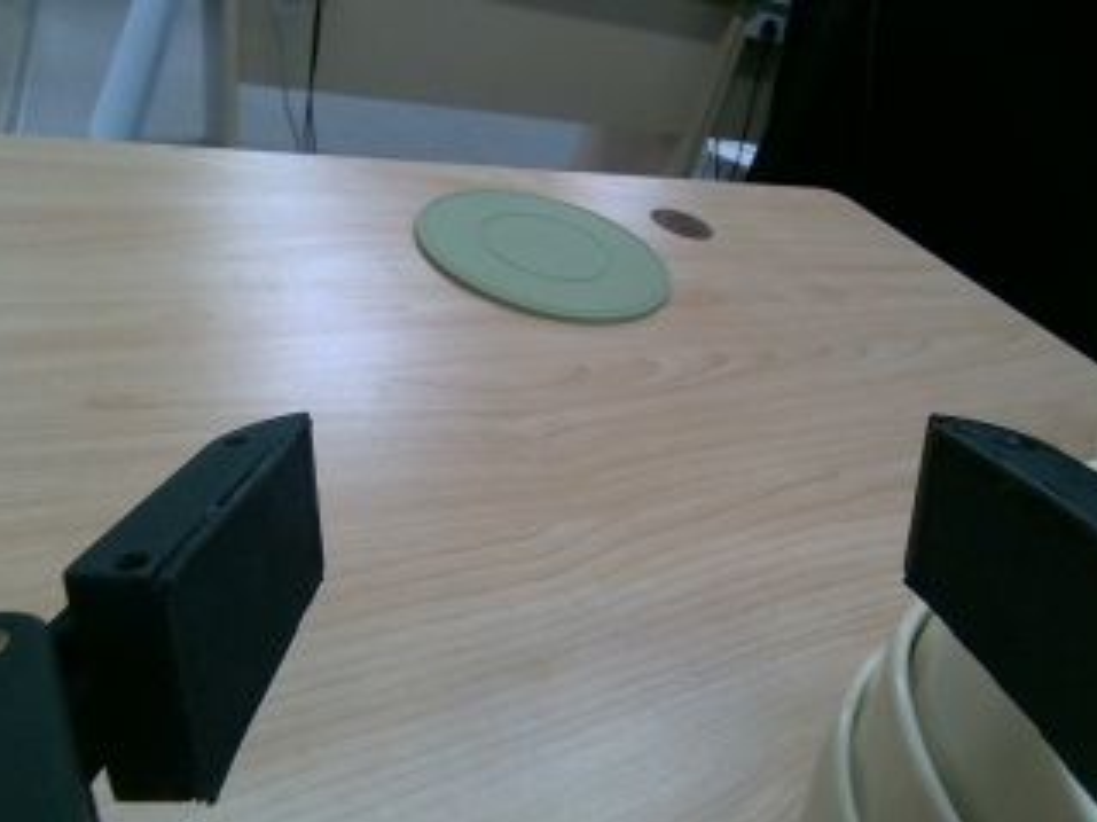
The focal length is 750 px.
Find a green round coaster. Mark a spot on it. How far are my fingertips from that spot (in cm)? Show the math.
Where the fingertips would meet: pixel (613, 462), depth ≈ 11.4 cm
Green round coaster: pixel (527, 249), depth ≈ 45.2 cm
Forward = object depth − fingertip depth = 45.2 − 11.4 = 33.8 cm
Right of the fingertips ≈ -2.3 cm
Down from the fingertips ≈ -10.7 cm
Distance = √(forward² + right² + down²) = √(33.8² + (-2.3)² + (-10.7)²) = 35.5 cm
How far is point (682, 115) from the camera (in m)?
1.892
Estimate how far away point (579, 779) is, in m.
0.210
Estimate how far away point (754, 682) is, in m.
0.251
